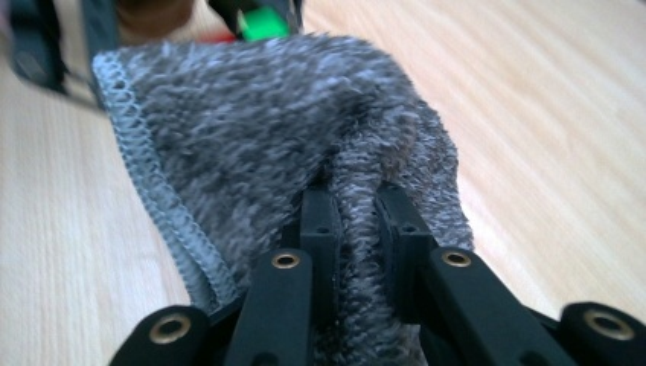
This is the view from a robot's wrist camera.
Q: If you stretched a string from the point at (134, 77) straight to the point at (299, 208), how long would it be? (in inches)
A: 2.1
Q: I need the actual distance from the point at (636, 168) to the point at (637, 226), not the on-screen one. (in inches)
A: 2.0
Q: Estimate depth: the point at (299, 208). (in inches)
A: 3.7
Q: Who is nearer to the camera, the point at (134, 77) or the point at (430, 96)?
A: point at (134, 77)
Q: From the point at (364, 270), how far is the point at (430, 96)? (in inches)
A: 7.5
